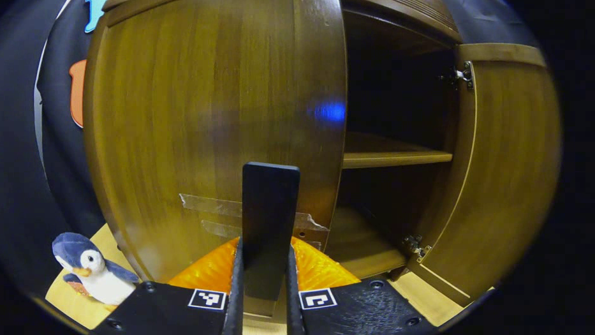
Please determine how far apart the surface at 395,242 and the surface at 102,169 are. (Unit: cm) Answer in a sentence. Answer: Going straight from the surface at 395,242 to the surface at 102,169 covers 58.4cm.
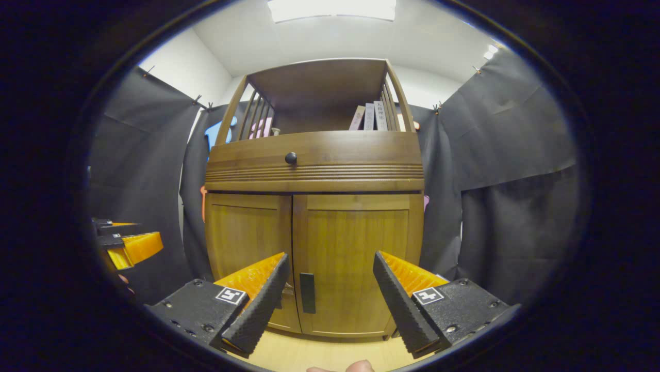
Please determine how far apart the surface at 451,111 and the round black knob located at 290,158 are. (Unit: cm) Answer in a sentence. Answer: Going straight from the surface at 451,111 to the round black knob located at 290,158 covers 117.6cm.
